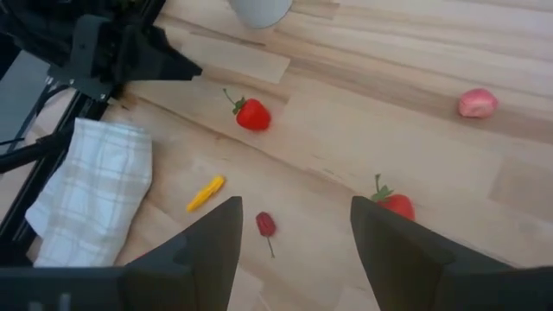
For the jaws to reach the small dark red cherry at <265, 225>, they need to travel 2 centimeters left, 14 centimeters down and 18 centimeters forward.
